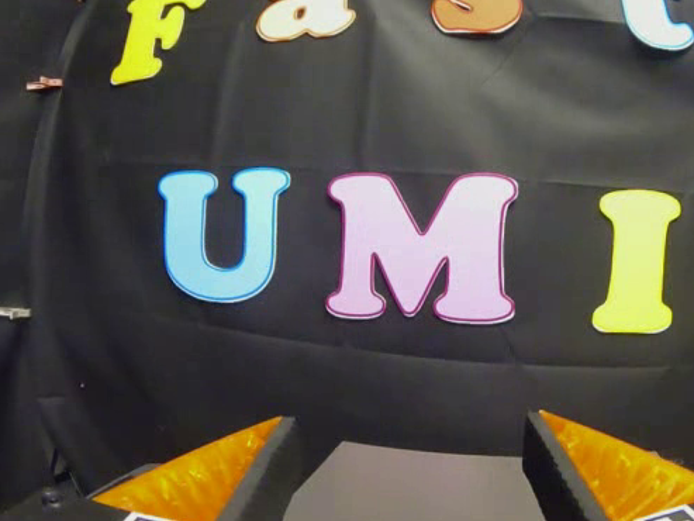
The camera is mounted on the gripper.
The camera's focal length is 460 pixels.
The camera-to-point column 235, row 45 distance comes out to ninety-five centimetres.
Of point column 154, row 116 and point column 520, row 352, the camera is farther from point column 154, row 116.
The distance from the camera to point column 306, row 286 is eighty-nine centimetres.
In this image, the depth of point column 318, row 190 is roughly eighty-eight centimetres.
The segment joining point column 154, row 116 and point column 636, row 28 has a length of one hundred ten centimetres.
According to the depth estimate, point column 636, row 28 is sixty-seven centimetres from the camera.
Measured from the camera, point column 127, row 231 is one hundred two centimetres away.
